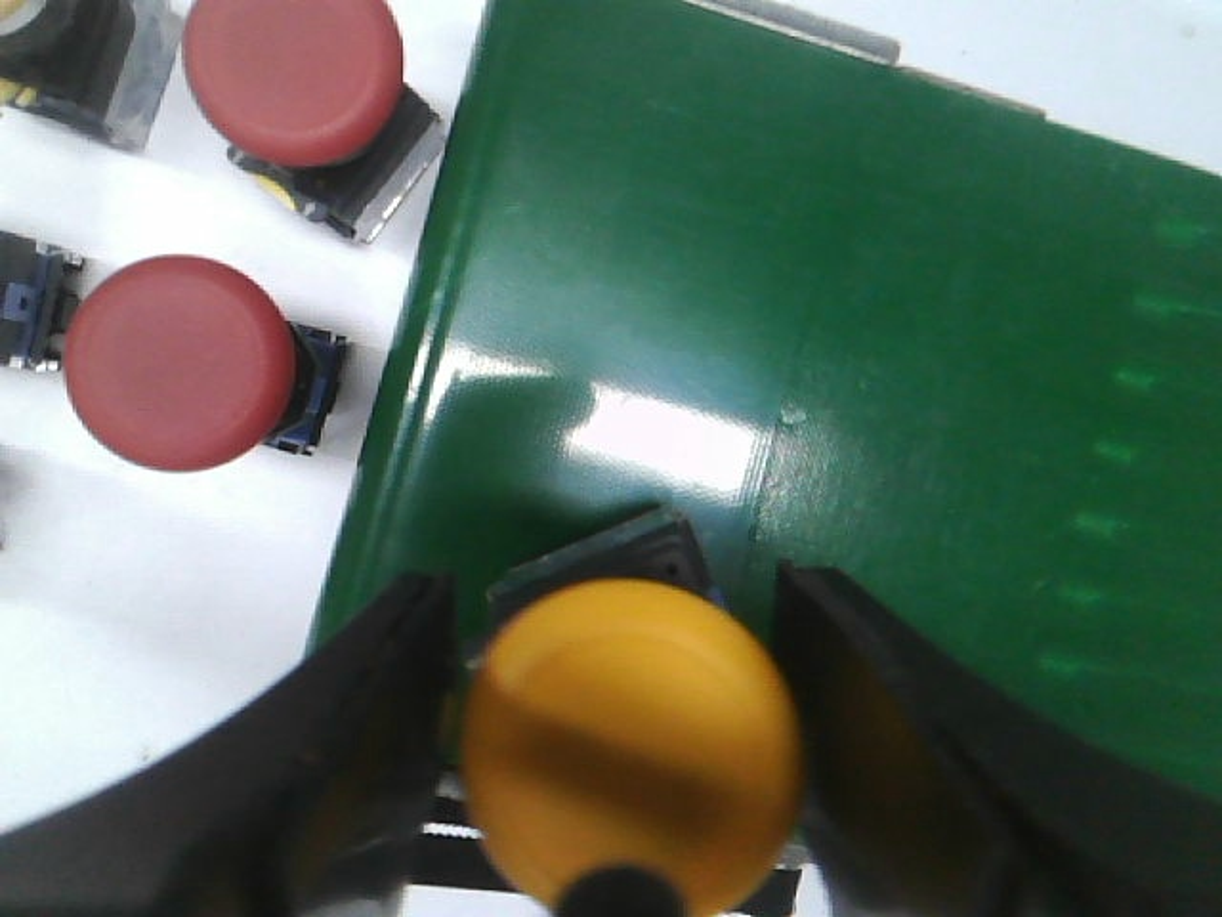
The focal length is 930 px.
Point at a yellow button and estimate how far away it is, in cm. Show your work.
Pixel: (631, 725)
Endpoints: (465, 734), (800, 756)
Size in the image = √((800 - 465)² + (756 - 734)²) = 336 px
True size ≈ 3.7 cm
Depth = focal length · true size / size in the image = 930 · 3.7 / 336 = 10.2 cm
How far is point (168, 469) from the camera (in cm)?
16.7
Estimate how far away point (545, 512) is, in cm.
17.7
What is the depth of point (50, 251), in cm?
21.7
